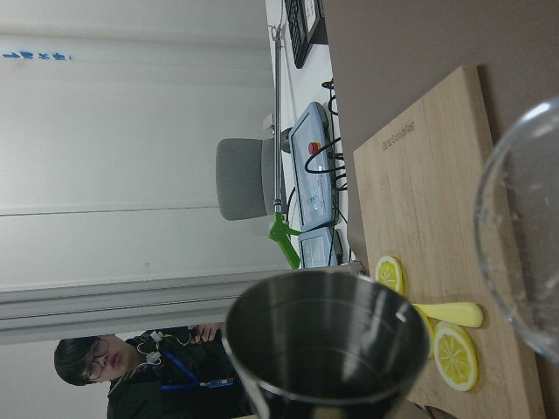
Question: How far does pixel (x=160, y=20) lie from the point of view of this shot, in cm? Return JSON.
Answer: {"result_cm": 220.9}

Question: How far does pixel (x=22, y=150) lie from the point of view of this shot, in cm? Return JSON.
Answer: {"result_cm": 229.2}

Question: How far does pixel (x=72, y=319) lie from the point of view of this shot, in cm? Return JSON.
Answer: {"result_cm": 49.6}

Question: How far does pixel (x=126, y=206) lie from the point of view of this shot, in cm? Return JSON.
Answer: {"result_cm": 240.3}

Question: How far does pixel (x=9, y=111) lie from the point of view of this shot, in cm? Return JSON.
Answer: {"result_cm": 229.3}

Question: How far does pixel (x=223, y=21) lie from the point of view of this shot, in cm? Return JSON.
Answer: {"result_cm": 225.6}

